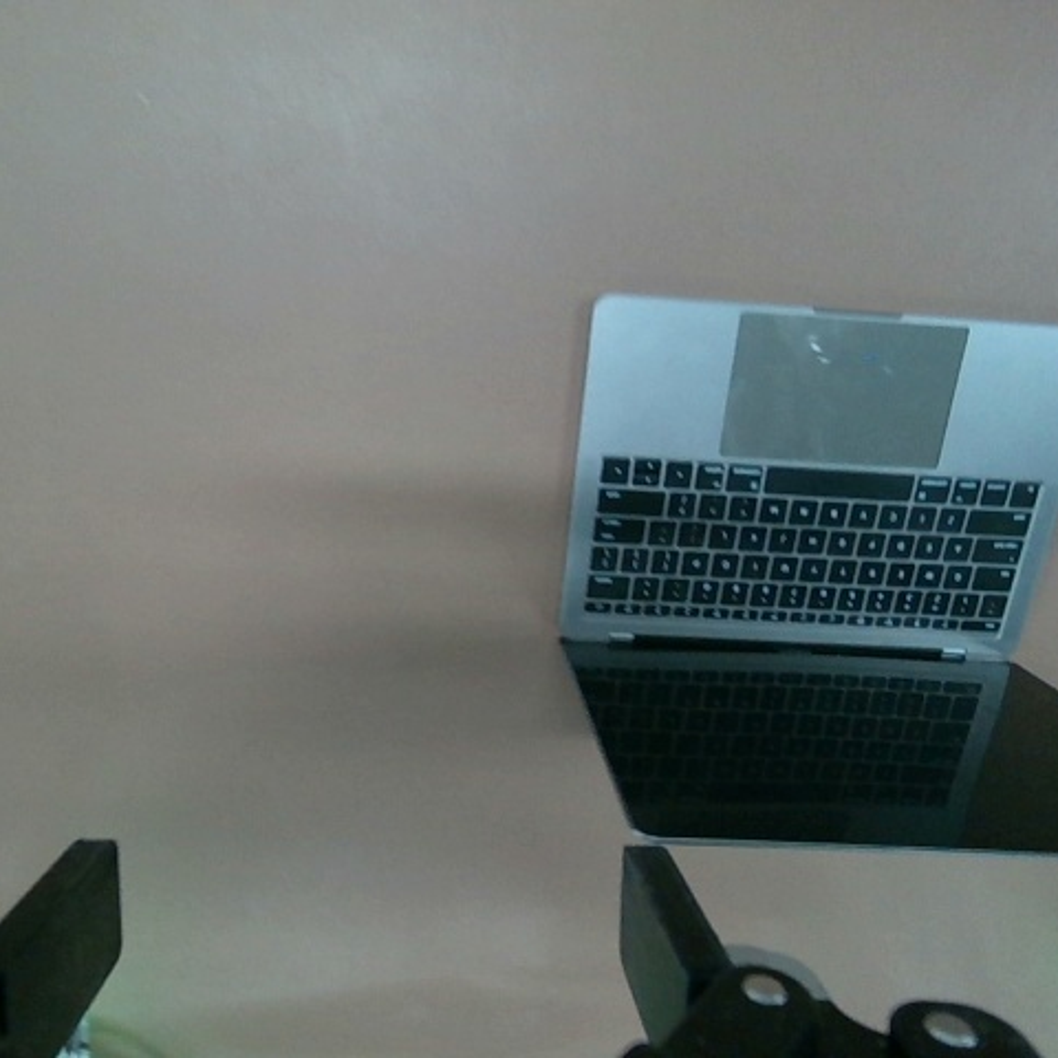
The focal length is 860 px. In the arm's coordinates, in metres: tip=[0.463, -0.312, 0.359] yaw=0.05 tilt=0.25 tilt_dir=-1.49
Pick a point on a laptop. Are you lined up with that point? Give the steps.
Laptop: at (818, 532)
Going straight down, the gripper lands at: (402, 440)
Offset right in the image ≈ 0.255 m
Offset up in the image ≈ -0.063 m
Image right, in the arm's axes = (cos(yaw), sin(yaw)) = (cos(0.05), sin(0.05)) = (0.999, 0.050)
Image up, in the arm's axes = (-sin(yaw), cos(yaw)) = (-0.050, 0.999)
Move = offset right × image right + offset up × image up = 0.255 × (0.999, 0.050) + (-0.063) × (-0.050, 0.999) = (0.258, -0.050) m
Goal = tip + move = (0.463, -0.312) + (0.258, -0.050) = (0.721, -0.362) m
Length of the move = √(0.258² + (-0.050)²) = 0.263 m
Lined up (within 0.02 m)? 0.263 ≥ 0.02, so no
